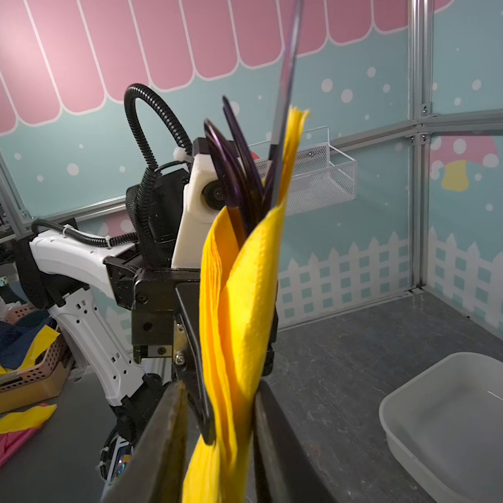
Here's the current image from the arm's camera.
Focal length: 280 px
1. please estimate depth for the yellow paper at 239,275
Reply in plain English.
Somewhere near 0.086 meters.
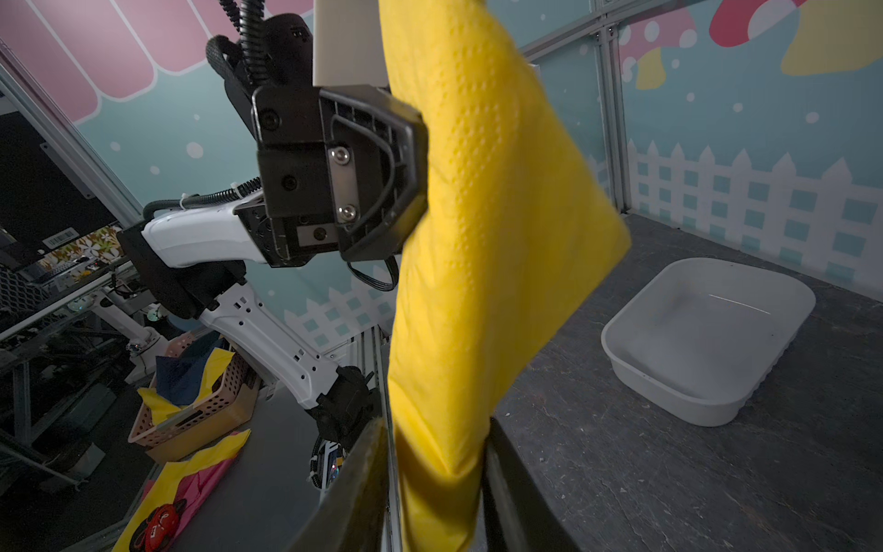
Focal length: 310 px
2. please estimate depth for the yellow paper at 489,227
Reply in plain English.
Somewhere near 0.054 meters.
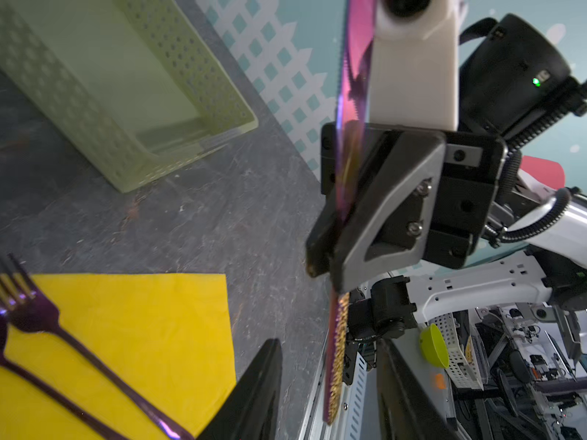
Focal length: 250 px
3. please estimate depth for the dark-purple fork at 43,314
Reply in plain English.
Somewhere near 0.192 meters.
